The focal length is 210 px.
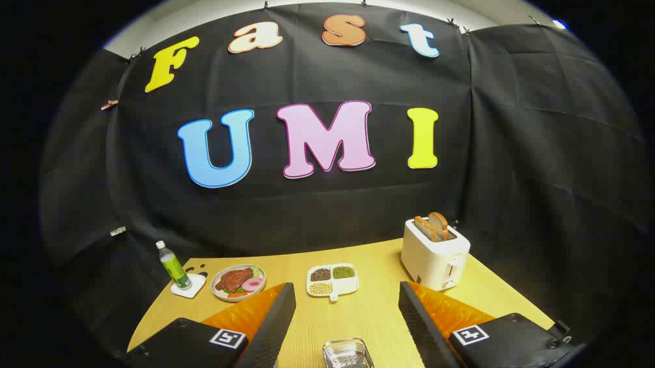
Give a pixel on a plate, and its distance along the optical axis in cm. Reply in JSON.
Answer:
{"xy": [238, 281], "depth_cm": 58.9}

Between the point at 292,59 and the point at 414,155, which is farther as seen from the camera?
the point at 414,155

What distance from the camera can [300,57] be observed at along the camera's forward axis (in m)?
0.627

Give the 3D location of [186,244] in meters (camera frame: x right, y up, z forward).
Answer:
(-0.617, -0.274, 0.736)

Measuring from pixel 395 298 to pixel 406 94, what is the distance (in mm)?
793

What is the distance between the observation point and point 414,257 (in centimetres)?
51.1

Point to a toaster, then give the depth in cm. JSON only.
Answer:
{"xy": [435, 255], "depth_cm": 41.4}

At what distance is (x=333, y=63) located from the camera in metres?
0.647

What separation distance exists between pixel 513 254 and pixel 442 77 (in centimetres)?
92.4

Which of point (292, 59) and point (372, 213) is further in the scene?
point (372, 213)

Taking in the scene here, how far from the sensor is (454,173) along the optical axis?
2.640ft

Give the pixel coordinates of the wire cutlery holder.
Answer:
[348, 361]

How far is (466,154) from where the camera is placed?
790mm

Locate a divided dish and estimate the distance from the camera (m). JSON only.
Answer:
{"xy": [332, 280], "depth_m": 0.585}

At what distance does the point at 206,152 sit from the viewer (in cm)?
66.9

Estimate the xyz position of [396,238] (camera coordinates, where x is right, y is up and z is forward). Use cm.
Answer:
(29.3, -26.3, 84.0)

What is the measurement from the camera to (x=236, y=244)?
2.500ft

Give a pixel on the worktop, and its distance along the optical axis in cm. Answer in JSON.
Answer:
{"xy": [376, 311], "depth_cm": 43.1}

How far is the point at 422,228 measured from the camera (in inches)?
20.50

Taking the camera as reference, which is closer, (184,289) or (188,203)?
(184,289)

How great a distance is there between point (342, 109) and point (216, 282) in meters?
0.808

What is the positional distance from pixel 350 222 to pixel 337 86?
577mm
